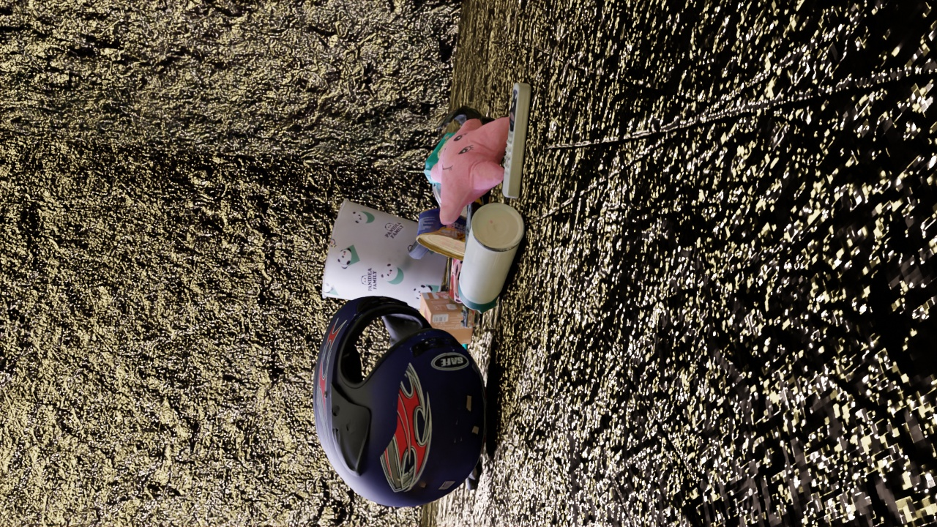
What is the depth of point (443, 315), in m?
1.339
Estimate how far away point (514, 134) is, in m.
0.884
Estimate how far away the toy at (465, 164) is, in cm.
101.9
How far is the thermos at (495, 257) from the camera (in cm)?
92.1
